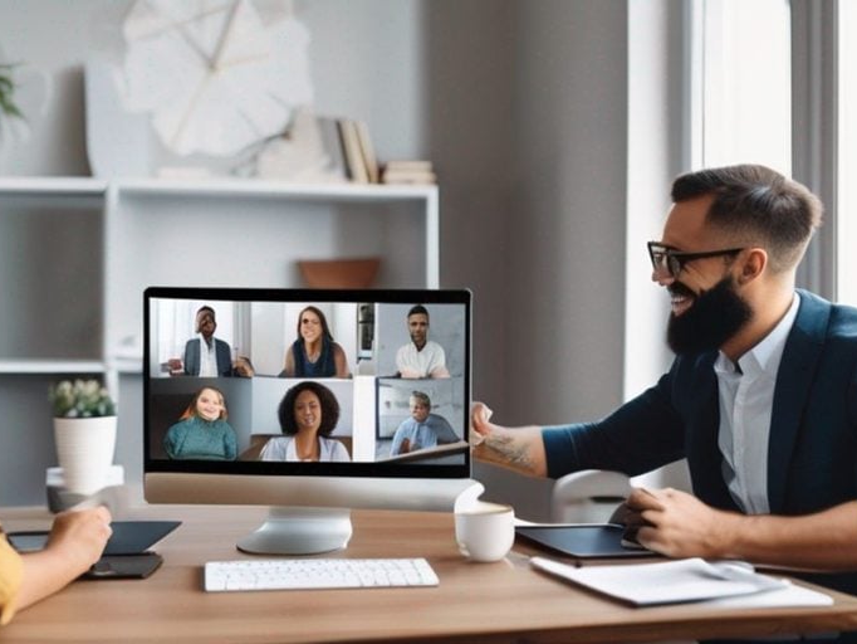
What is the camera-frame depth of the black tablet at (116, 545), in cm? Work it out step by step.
Edges: (5, 536), (178, 527)
Real size across the view ≈ 28.4 cm
Apparent size = √((178 − 5)² + (536 − 527)²) = 173 px
Focal length ≈ 1210 px
Depth = focal length × real size ÷ apparent size = 1210 × 28.4 ÷ 173 = 198.6 cm
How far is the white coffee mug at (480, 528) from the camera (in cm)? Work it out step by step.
Edges: (484, 501), (484, 563)
Real size across the view ≈ 9.3 cm
Apparent size = 563 − 501 = 62 px
Depth = focal length × real size ÷ apparent size = 1210 × 9.3 ÷ 62 = 181.5 cm
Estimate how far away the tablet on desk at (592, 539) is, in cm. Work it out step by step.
Edges: (516, 528), (652, 554)
Real size across the view ≈ 22.2 cm
Apparent size = √((652 − 516)² + (554 − 528)²) = 138 px
Depth = focal length × real size ÷ apparent size = 1210 × 22.2 ÷ 138 = 194.7 cm
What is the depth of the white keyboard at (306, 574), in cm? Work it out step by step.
Edges: (201, 576), (435, 571)
Real size across the view ≈ 33.6 cm
Apparent size = √((435 − 201)² + (576 − 571)²) = 234 px
Depth = focal length × real size ÷ apparent size = 1210 × 33.6 ÷ 234 = 173.7 cm
